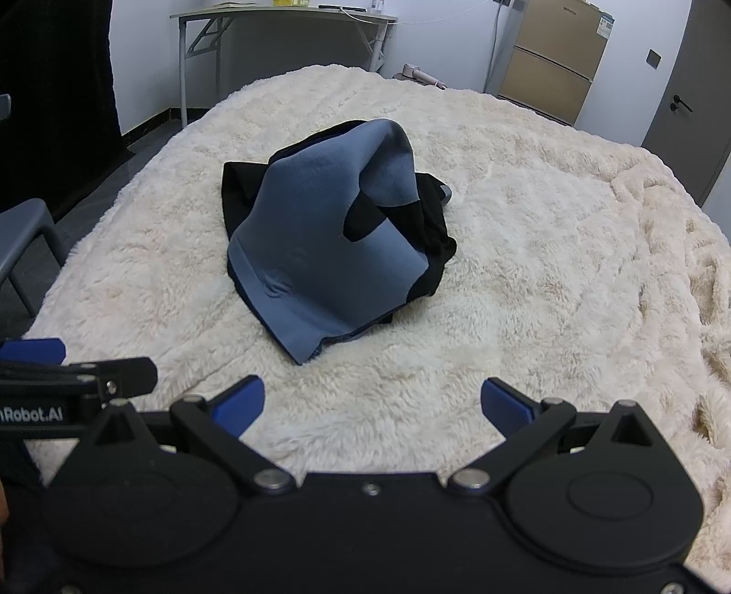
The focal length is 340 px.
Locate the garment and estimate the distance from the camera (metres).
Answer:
(329,255), 0.246 metres

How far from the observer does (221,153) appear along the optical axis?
408 millimetres

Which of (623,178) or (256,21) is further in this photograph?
(256,21)

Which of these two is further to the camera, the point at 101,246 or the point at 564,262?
the point at 564,262

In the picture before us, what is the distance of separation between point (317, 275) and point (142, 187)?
297 mm

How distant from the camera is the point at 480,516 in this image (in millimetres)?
45

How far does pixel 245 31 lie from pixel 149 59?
620mm

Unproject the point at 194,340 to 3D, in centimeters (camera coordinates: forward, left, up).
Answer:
(23.8, 13.8, -3.4)

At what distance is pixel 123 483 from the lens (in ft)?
0.14

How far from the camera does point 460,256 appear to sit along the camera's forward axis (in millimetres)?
344

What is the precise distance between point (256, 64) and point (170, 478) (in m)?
2.01

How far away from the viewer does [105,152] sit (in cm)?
121.3

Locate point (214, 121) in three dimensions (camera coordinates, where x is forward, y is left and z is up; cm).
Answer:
(45.8, 25.5, 28.8)

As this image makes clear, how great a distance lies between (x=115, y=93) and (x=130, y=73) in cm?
15.4

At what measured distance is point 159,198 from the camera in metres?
0.33

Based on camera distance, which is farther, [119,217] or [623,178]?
[623,178]

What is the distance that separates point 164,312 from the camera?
0.24 m

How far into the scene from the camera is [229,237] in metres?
0.32
